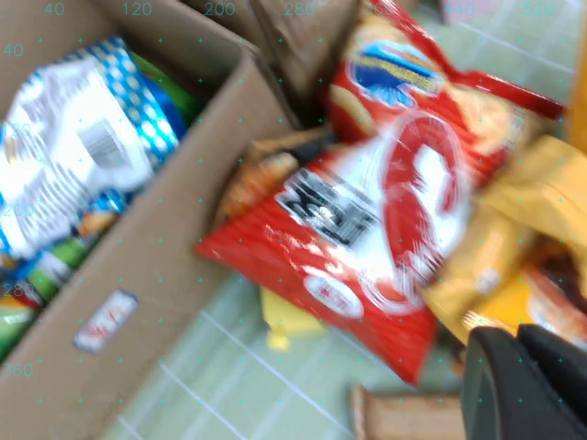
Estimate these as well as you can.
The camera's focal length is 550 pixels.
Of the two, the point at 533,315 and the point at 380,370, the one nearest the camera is the point at 533,315.
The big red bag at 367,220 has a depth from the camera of 294 mm.
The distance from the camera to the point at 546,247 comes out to 287 mm.
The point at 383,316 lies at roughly 298 mm from the camera.
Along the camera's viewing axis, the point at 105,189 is 336 mm out.
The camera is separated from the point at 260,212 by 297 mm.
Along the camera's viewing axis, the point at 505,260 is 288 mm out.
